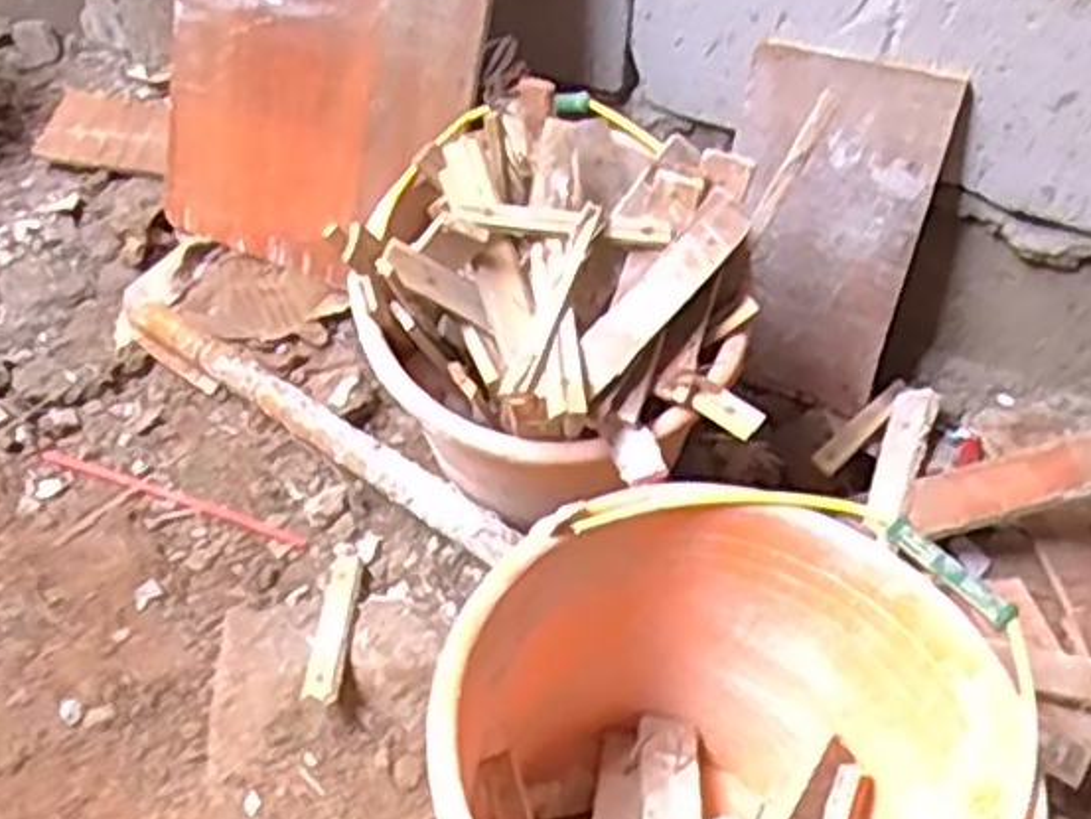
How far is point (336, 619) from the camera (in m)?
0.826
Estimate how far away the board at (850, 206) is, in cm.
95.9
